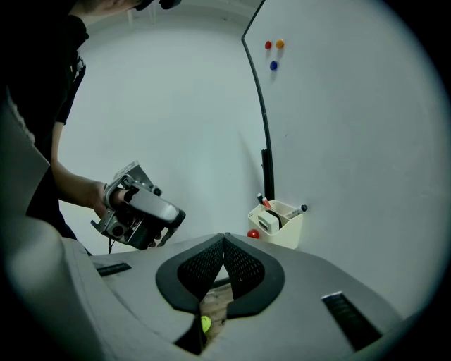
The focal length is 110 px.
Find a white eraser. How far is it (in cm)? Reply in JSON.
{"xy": [268, 223], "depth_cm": 20.0}
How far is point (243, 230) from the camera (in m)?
0.856
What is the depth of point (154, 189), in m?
0.195
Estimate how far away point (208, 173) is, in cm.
73.7
